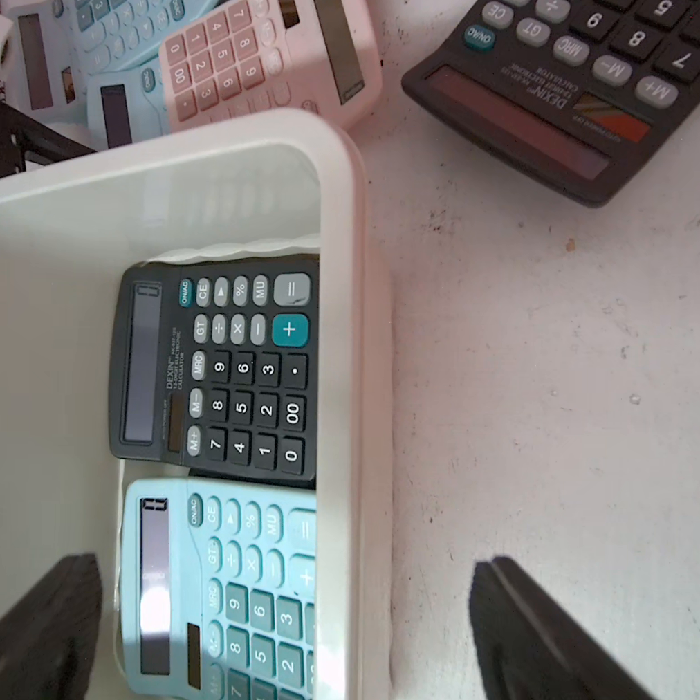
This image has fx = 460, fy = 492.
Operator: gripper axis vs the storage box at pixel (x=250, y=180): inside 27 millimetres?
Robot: No
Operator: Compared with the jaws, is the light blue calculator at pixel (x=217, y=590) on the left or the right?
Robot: left
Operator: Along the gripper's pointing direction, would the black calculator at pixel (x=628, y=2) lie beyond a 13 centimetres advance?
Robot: Yes
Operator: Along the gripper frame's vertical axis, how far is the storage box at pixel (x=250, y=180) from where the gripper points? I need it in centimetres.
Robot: up by 4.9
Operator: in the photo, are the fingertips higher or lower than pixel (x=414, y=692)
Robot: Higher
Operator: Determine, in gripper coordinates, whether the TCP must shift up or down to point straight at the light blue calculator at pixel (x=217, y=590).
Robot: down
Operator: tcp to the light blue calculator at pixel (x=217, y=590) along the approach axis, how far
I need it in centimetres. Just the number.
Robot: 11.0
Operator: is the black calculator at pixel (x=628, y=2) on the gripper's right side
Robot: Yes
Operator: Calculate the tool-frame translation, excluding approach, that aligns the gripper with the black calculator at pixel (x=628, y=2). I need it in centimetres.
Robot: right by 16.0, up by 11.6
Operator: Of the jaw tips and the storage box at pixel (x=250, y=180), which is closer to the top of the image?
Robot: The storage box at pixel (x=250, y=180)
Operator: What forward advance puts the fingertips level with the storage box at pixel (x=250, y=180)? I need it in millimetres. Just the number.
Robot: 137
